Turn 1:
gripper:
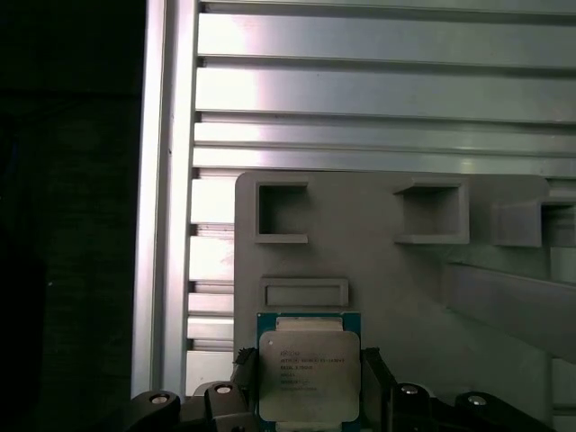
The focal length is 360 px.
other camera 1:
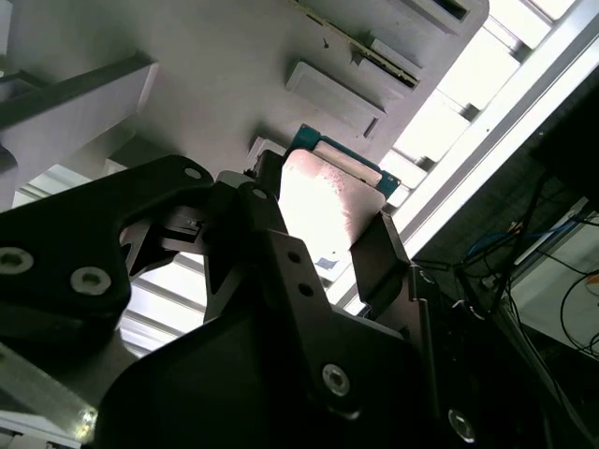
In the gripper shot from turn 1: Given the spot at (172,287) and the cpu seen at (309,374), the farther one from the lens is the spot at (172,287).
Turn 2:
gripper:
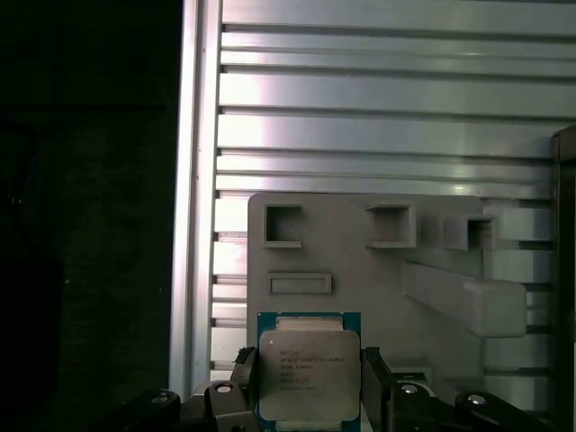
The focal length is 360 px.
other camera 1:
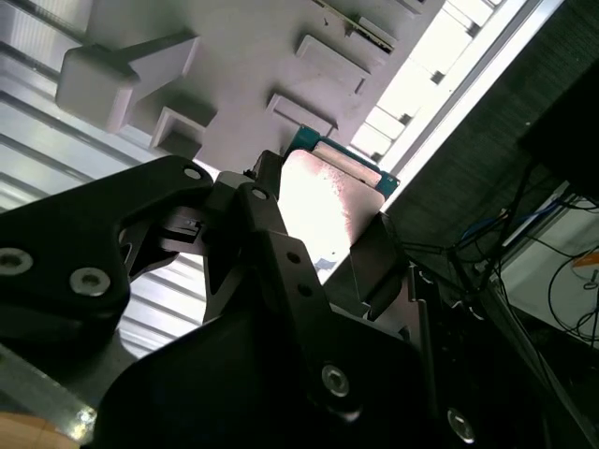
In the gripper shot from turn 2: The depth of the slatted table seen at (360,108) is 337 millimeters.
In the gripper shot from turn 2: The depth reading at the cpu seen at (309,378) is 149 millimeters.
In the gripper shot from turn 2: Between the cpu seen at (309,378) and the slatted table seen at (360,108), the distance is 262 millimeters.
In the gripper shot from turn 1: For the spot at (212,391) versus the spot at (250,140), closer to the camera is the spot at (212,391).
